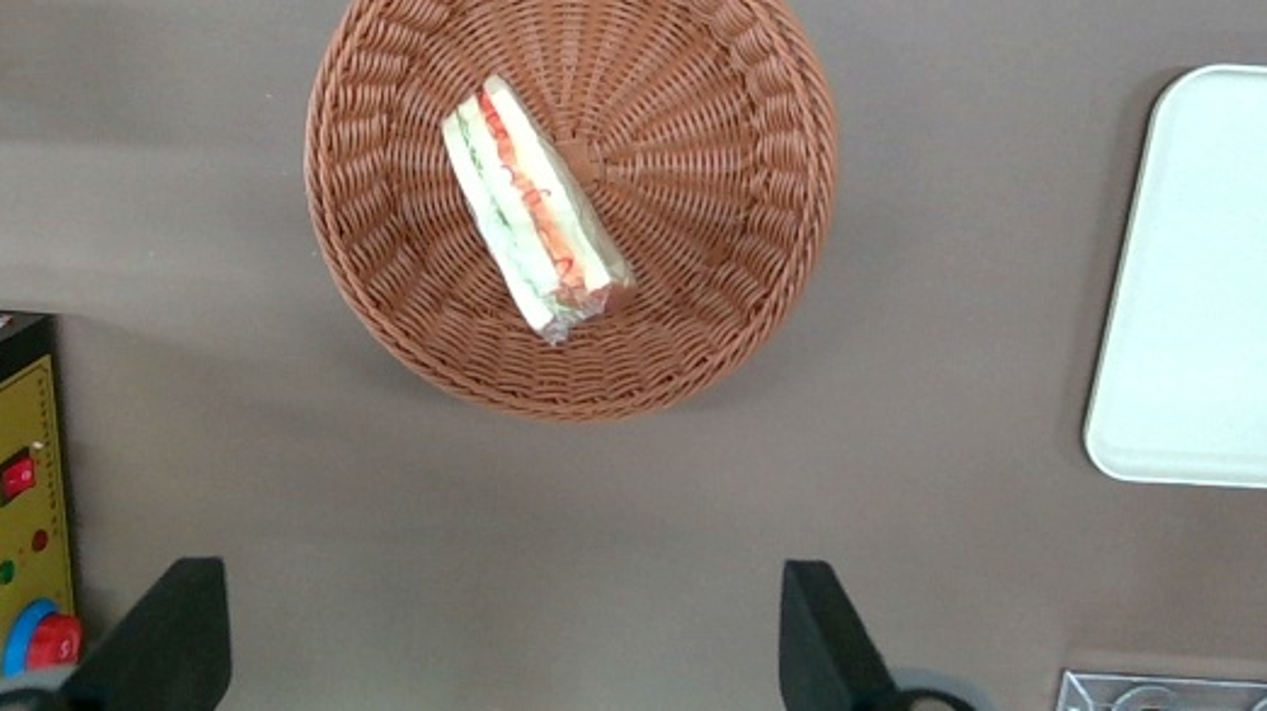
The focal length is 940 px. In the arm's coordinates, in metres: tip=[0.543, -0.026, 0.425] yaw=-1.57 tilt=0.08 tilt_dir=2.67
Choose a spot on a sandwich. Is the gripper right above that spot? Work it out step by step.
Sandwich: at (537, 212)
Spot straight below the gripper: (577, 224)
Gap right in the picture ≈ -0.021 m
Gap up in the picture ≈ 0.004 m
Picture right, in the arm's axes = (cos(yaw), sin(yaw)) = (cos(-1.57), sin(-1.57)) = (0.001, -1.000)
Picture up, in the arm's axes = (-sin(yaw), cos(yaw)) = (1.000, 0.001)
Move = gap right × picture right + gap up × picture up = -0.021 × (0.001, -1.000) + 0.004 × (1.000, 0.001) = (0.004, 0.021) m
Goal = tip + move = (0.543, -0.026) + (0.004, 0.021) = (0.547, -0.005) m
Length of the move = √(0.004² + 0.021²) = 0.021 m
Lined up (within 0.02 m)? 0.021 ≥ 0.02, so no
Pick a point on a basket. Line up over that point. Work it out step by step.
Basket: at (722, 88)
Spot straight below the gripper: (577, 224)
Gap right in the picture ≈ 0.081 m
Gap up in the picture ≈ 0.063 m
Picture right, in the arm's axes = (cos(yaw), sin(yaw)) = (cos(-1.57), sin(-1.57)) = (0.001, -1.000)
Picture up, in the arm's axes = (-sin(yaw), cos(yaw)) = (1.000, 0.001)
Move = gap right × picture right + gap up × picture up = 0.081 × (0.001, -1.000) + 0.063 × (1.000, 0.001) = (0.063, -0.081) m
Goal = tip + move = (0.543, -0.026) + (0.063, -0.081) = (0.606, -0.107) m
Length of the move = √(0.063² + (-0.081)²) = 0.103 m
Lined up before moving (within 0.02 m)? 0.103 ≥ 0.02, so no
